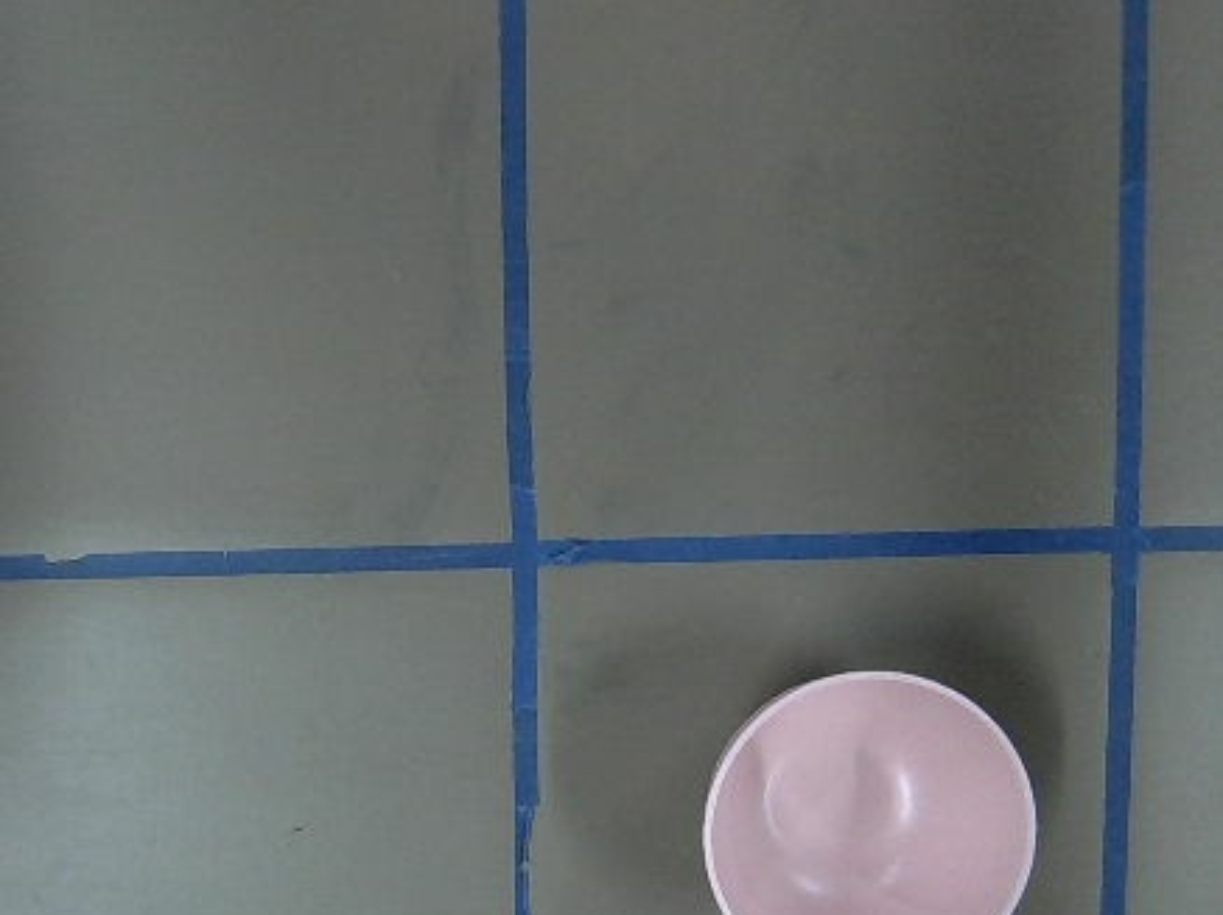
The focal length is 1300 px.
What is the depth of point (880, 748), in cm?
52.0
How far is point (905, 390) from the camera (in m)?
0.51
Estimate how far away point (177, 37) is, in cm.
49.1
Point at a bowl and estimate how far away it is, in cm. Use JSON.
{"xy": [868, 821], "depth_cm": 52.5}
